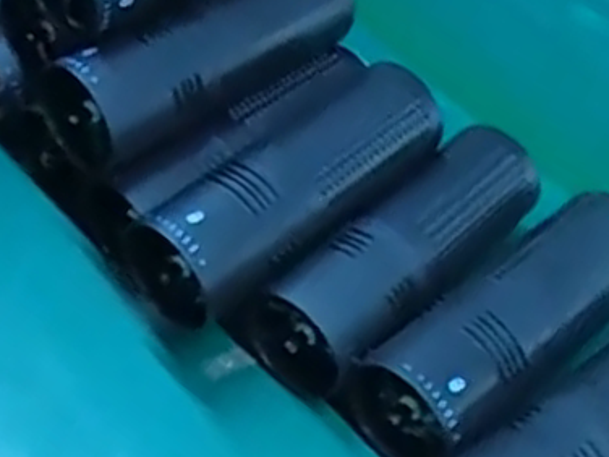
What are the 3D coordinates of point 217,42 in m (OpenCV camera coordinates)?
(-0.041, -0.089, 0.509)

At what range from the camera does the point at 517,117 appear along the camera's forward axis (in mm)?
2235

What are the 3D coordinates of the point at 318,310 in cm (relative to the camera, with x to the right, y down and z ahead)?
(0.6, 3.5, 46.6)

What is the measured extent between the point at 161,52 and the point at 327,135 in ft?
0.283

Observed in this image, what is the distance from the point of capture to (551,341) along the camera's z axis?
18.99 inches

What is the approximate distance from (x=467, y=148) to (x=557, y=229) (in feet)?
0.202

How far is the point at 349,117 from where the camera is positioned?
51.2 centimetres

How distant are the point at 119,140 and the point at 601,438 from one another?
0.239m

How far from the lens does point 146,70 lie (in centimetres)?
48.4

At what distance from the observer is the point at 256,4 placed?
0.526m

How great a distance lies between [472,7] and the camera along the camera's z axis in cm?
224.8

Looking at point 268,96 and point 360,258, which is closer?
point 360,258

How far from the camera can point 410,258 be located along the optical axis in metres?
0.491

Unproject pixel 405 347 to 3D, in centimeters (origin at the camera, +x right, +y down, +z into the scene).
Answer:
(4.2, 4.9, 45.7)

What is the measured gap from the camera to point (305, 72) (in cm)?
56.4

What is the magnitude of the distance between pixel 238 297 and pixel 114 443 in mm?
84

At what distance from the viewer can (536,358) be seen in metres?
0.472

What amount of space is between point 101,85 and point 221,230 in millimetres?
85

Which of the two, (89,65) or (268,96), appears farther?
(268,96)

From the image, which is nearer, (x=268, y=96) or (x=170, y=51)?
(x=170, y=51)

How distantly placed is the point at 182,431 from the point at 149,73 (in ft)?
0.527
